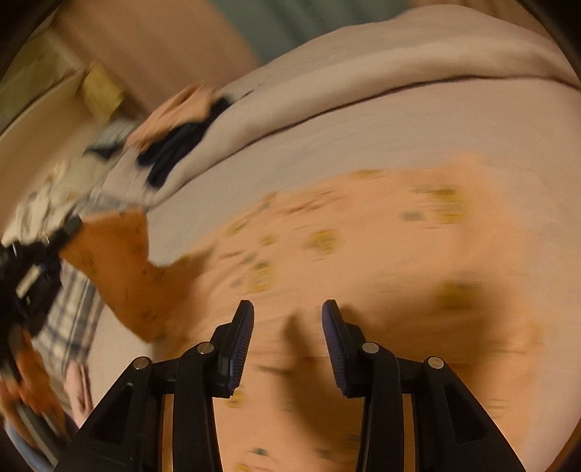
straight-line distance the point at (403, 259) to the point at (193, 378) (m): 0.126
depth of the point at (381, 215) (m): 0.159
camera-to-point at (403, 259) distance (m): 0.129
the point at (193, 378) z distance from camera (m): 0.062
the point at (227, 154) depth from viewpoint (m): 0.433
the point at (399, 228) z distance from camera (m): 0.145
